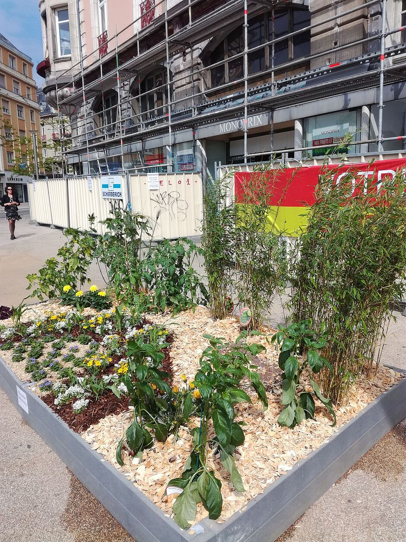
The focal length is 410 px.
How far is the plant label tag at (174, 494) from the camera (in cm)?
210.4
